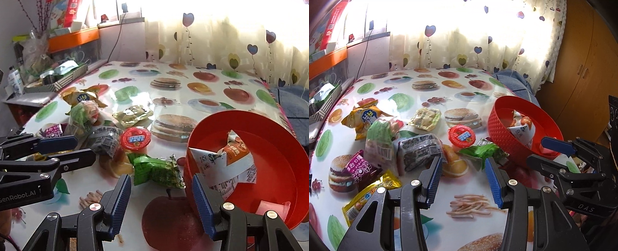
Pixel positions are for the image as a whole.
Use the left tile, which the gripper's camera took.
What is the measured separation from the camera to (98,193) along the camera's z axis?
19.3 centimetres

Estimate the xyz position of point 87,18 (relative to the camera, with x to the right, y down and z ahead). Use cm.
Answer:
(-36.9, -59.2, 62.0)

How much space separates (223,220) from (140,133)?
0.576 feet

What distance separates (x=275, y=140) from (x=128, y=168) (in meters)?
0.269

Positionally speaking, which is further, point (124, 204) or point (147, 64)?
point (147, 64)

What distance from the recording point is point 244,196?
0.544 ft

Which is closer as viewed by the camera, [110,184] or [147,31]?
[110,184]

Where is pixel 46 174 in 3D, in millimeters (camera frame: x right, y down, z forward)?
(-103, 44, 113)

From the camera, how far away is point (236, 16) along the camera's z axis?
44.3 centimetres

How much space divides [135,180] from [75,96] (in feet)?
0.813

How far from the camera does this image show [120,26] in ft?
2.164

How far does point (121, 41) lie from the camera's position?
702 mm

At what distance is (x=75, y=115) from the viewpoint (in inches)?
10.27

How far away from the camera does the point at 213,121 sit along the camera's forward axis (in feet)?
0.788

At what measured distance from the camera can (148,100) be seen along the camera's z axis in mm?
379

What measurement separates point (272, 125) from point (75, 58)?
2.761ft

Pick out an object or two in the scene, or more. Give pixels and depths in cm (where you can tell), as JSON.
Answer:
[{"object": "white-and-orange pouch", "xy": [226, 165], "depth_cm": 15.0}, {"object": "pink packet", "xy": [273, 208]}]

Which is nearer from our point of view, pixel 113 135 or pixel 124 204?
pixel 124 204
